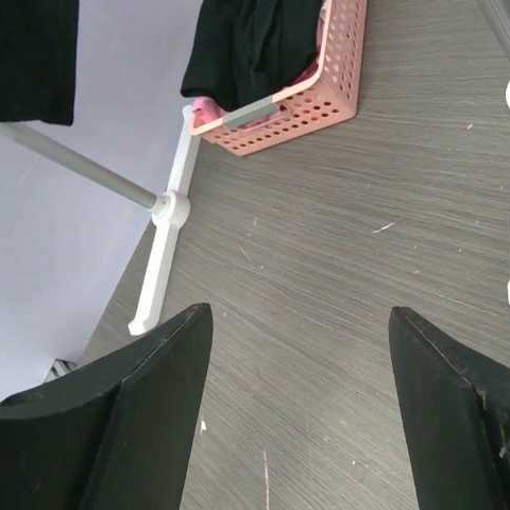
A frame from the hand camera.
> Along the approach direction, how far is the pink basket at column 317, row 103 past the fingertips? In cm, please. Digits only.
37.6
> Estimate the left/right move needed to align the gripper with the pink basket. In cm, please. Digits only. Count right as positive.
1.6
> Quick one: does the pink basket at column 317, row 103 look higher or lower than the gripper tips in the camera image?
higher
